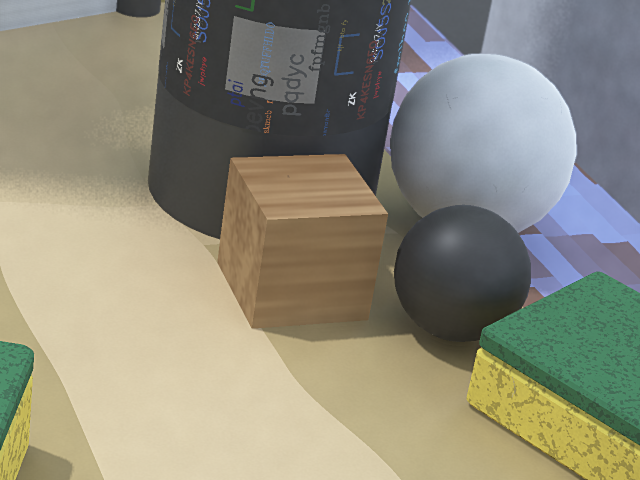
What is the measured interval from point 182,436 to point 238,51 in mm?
121

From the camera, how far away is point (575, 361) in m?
0.413

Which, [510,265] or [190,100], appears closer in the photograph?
[510,265]

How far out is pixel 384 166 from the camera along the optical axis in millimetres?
552

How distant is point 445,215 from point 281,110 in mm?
61

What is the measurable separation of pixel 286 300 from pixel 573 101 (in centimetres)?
66.3

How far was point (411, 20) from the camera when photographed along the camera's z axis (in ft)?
2.231

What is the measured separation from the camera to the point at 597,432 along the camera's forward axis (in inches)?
15.80

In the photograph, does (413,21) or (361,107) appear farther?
(413,21)

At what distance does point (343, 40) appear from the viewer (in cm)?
46.0

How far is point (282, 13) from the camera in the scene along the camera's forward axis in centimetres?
45.2

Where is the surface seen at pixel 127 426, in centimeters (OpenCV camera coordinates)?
(-5.0, 4.8, 40.3)

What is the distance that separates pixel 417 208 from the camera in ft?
1.643

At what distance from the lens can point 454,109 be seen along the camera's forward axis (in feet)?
1.578

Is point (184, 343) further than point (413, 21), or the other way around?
point (413, 21)

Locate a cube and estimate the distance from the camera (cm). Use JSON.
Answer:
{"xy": [300, 240], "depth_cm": 44.0}

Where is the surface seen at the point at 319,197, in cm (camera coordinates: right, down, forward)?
(0.0, -1.2, 44.8)

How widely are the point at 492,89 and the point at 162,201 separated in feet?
0.364
